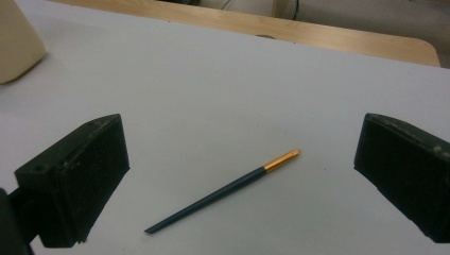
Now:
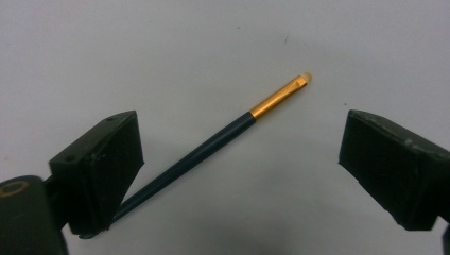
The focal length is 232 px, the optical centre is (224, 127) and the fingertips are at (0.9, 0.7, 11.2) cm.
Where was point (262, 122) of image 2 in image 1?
[271, 174]
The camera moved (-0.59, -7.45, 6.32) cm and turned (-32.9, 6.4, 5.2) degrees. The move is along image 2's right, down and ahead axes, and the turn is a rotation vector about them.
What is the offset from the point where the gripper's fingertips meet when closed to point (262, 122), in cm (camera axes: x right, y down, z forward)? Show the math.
Same point in image 1: (271, 174)
Lens distortion: small
Without the rotation = (271, 174) rotated by (32.9, -6.4, -5.2) degrees = (244, 33)
Shift in y = 33 - 122 = -89 px
Pixels from centre = 33 - 127 = -94 px
Depth = (focal length × move down - pixels from centre × move ahead) / shift = (232 × (-7.45) - (-94) × 6.32) / (-89) = (-1728.4 - (-594.08)) / (-89) = -1134.32 / (-89) = 12.7 cm
Right of the camera = (x - centre x) × depth / focal length = (262 - 224) × 12.7 / 232 = 2.1 cm
Down from the camera = (y - centre y) × depth / focal length = (122 - 127) × 12.7 / 232 = -0.3 cm
Offset = (right, down, depth) - fingertips = (2.1, -0.3, 12.7) - (0.9, 0.7, 11.2) = (1.2, -1.0, 1.5) cm
Between the fingers? no
